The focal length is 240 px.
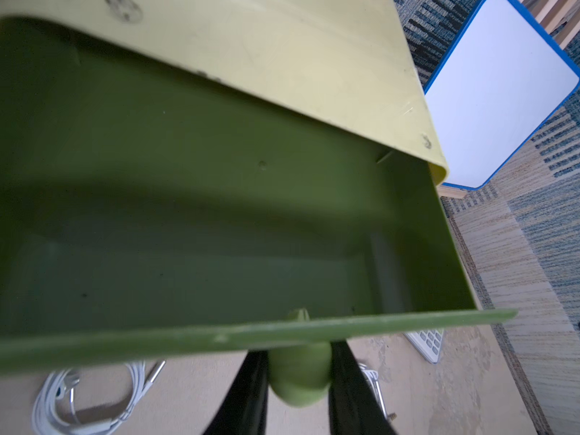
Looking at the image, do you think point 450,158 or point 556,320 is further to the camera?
point 556,320

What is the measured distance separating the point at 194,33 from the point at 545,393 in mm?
752

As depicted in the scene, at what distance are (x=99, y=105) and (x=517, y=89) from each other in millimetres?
468

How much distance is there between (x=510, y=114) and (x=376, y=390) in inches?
16.52

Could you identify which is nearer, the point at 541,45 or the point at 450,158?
the point at 541,45

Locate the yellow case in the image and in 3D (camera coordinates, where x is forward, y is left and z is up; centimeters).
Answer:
(302,76), at (10.3, -0.6, 5.7)

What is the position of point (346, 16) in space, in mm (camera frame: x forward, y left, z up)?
(137, -33, 109)

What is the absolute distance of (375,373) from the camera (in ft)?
1.021

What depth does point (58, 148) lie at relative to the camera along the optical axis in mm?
101

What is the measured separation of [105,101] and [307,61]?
9.1 cm

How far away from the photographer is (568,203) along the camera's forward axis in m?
0.412

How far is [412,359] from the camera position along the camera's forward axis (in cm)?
35.3

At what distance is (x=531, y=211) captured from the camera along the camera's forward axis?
457 mm

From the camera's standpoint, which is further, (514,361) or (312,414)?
(514,361)

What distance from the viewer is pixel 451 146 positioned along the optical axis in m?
0.361

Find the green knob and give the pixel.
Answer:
(299, 384)

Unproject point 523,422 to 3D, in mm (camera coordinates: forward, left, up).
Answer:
(415, -413, -337)

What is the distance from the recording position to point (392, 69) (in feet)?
0.470

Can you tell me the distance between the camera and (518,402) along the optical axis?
1.406 feet
